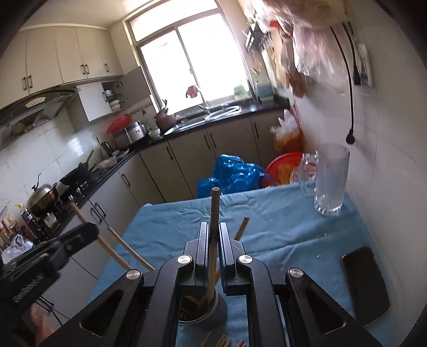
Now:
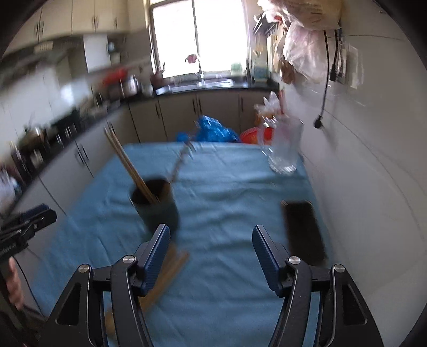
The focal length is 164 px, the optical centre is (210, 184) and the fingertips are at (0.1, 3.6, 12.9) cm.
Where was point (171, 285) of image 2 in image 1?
out of view
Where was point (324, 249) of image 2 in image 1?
[390, 306]
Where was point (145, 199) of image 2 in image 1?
[190, 302]
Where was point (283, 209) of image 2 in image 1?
[342, 263]
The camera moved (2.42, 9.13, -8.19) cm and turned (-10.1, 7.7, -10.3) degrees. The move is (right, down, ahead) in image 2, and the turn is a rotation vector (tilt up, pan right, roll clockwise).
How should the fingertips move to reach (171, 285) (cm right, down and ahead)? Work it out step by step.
Same point in image 1: out of view, so can't triangulate
Depth by eye ≈ 23.9 cm
Right of the camera ≈ -6.8 cm
Down from the camera ≈ 17.5 cm
Offset = (right, down, depth) - fingertips = (-6.8, 17.5, 23.9) - (0.1, 3.6, 12.9) = (-6.9, 13.9, 11.0) cm
Between the fingers? no
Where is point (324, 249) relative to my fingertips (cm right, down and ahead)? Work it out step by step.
Same point in image 1: (390, 306)
Lens distortion: too large to triangulate
Depth by eye ≈ 24.4 cm
Right of the camera ≈ 22.1 cm
Down from the camera ≈ 12.8 cm
Offset = (right, down, depth) - fingertips = (22.1, 12.8, 24.4) - (0.1, 3.6, 12.9) = (22.0, 9.2, 11.5) cm
Between the fingers? no
